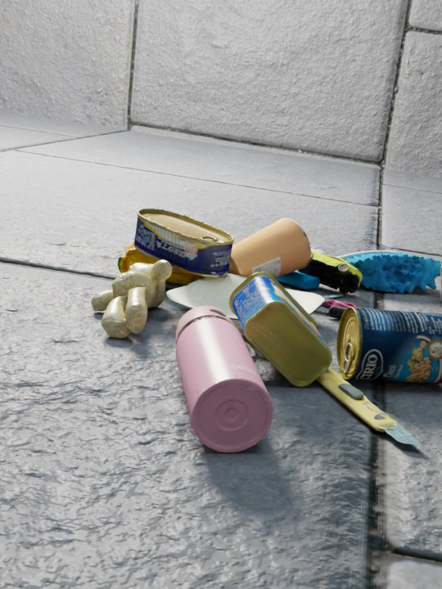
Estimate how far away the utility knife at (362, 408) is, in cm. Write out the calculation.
Edge pixels: (325, 371), (417, 448)
True size across the view: about 11.5 cm
Size in pixels = sqrt((417 - 325)^2 + (448 - 371)^2) = 120 px
Focal length: about 750 px
Distance from the camera = focal length * true size / size in pixels = 750 * 11.5 / 120 = 71.9 cm
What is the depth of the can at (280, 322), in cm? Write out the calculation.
Edge pixels: (237, 286), (324, 373)
True size across the view: about 12.3 cm
Size in pixels = sqrt((324 - 237)^2 + (373 - 286)^2) = 123 px
Distance from the camera = focal length * true size / size in pixels = 750 * 12.3 / 123 = 75.0 cm
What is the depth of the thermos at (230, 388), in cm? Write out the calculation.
Edge pixels: (202, 305), (239, 452)
True size across the view: about 13.6 cm
Size in pixels = sqrt((239 - 202)^2 + (452 - 305)^2) = 152 px
Distance from the camera = focal length * true size / size in pixels = 750 * 13.6 / 152 = 67.1 cm
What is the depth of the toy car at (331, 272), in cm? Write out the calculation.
Edge pixels: (309, 260), (359, 285)
True size across the view: about 8.1 cm
Size in pixels = sqrt((359 - 309)^2 + (285 - 260)^2) = 56 px
Distance from the camera = focal length * true size / size in pixels = 750 * 8.1 / 56 = 108.5 cm
